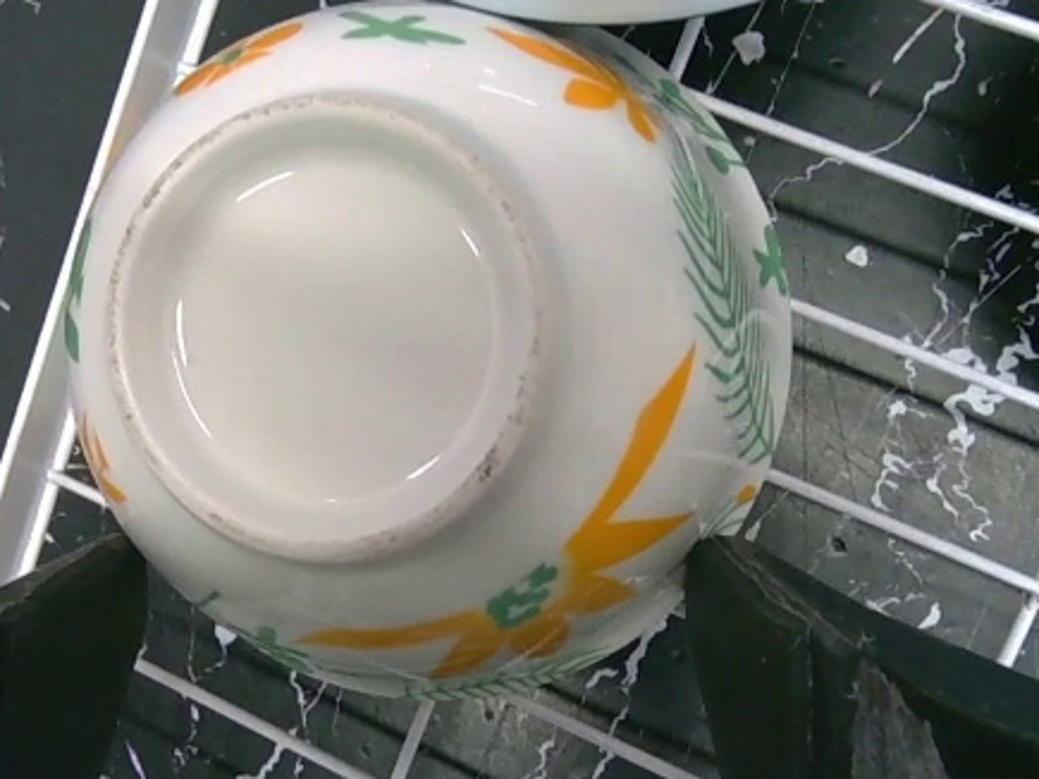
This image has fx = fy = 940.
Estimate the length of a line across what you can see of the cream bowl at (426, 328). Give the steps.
Actual size ≈ 9.8 cm
Opposite edges: (69, 289), (780, 414)
Apparent size = √((780 − 69)² + (414 − 289)²) = 722 px
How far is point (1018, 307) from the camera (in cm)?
18.5
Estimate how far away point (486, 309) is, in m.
0.105
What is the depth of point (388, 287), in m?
0.107
